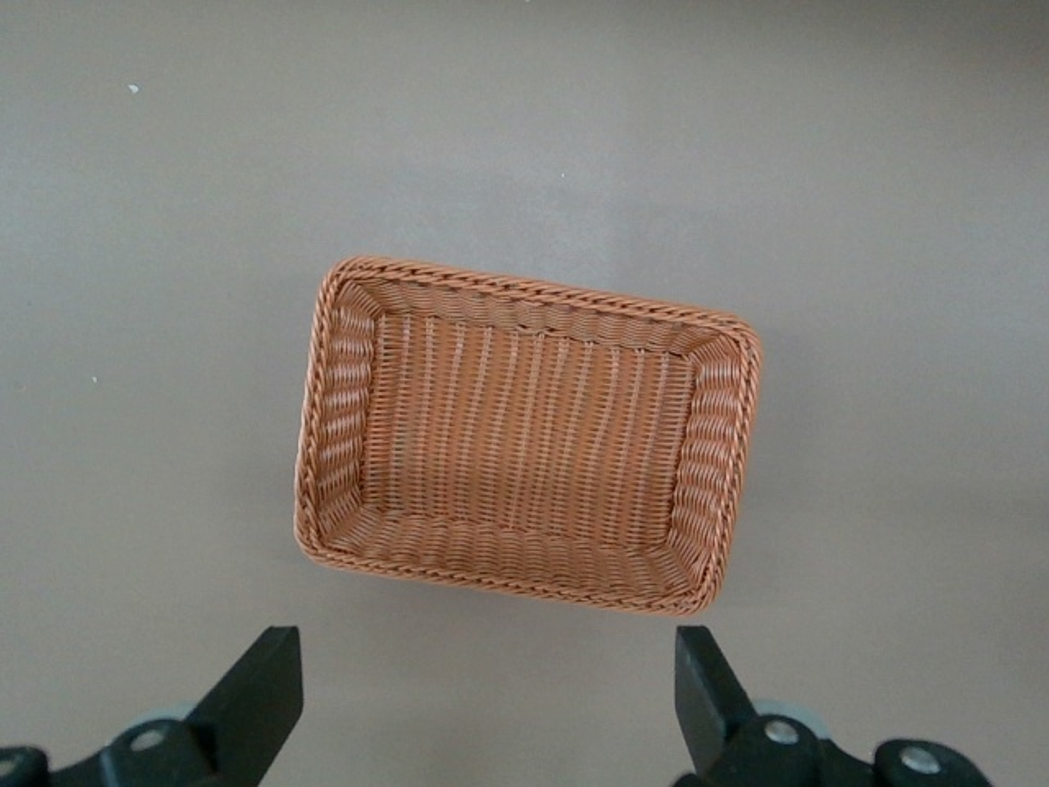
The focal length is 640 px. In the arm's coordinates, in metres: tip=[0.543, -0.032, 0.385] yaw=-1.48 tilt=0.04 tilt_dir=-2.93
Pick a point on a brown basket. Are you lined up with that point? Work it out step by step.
Brown basket: pixel (515, 435)
Going straight down, the gripper lands at: (516, 413)
Gap right in the image ≈ -0.001 m
Gap up in the image ≈ -0.020 m
Image right, in the arm's axes = (cos(yaw), sin(yaw)) = (cos(-1.48), sin(-1.48)) = (0.091, -0.996)
Image up, in the arm's axes = (-sin(yaw), cos(yaw)) = (0.996, 0.091)
Move = gap right · image right + gap up · image up = -0.001 · (0.091, -0.996) + (-0.020) · (0.996, 0.091) = (-0.020, -0.001) m
Target = tip + move = (0.543, -0.032) + (-0.020, -0.001) = (0.523, -0.033) m
Distance to move = √((-0.020)² + (-0.001)²) = 0.02002 m
Lined up (within 0.02 m)? 0.02002 ≥ 0.02, so no
